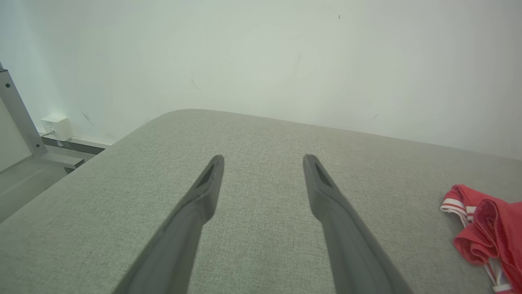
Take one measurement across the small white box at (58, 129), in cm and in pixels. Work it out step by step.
Real size ≈ 10.6 cm
Endpoints: (53, 115), (62, 140)
Size in the image = sqrt((62 - 53)^2 + (140 - 115)^2) = 27 px
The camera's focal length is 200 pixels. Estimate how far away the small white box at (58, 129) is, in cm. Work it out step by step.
Depth = focal length * real size / size in the image = 200 * 10.6 / 27 = 78.5 cm
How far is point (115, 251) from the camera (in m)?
0.187
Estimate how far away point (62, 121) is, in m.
0.744
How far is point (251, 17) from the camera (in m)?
0.527
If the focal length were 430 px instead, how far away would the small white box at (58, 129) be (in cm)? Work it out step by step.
Depth = focal length * real size / size in the image = 430 * 10.6 / 27 = 168.8 cm
